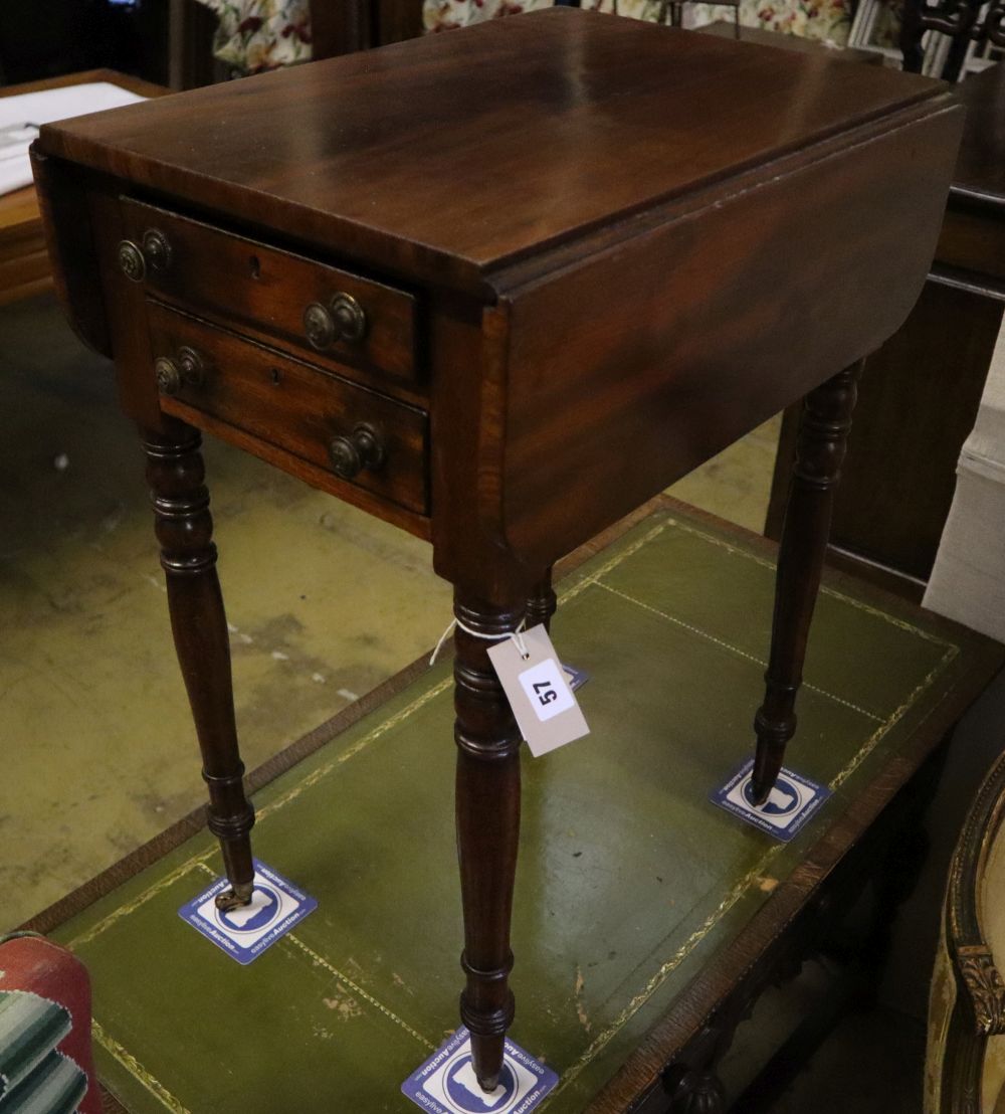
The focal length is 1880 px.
Prompt: Can you tell how far the turned wooden leg at pixel [485, 830] is from the camera (feet)?
Response: 4.9

Prompt: Length of the straight line joining the point at [918, 247] and the turned wooden leg at pixel [485, 830] (feet)?
Response: 2.1

Prompt: At what distance from the camera does the upper drawer at pixel [270, 292] appear (feet)?
Response: 4.5

Prompt: Between the point at [877, 719] and the point at [471, 232], which is further from where the shot was taken?
Response: point at [877, 719]

Prompt: Compute the depth of the point at [505, 501] in camera coordinates. Give it in feet.
Response: 4.3

Prompt: I want to know how far the point at [471, 232] is from the point at [877, 719]. Give it in feet.
Response: 3.5

Prompt: Does the gap between the lens and the point at [918, 247] exceed 2 ft? (Y/N)
Response: Y

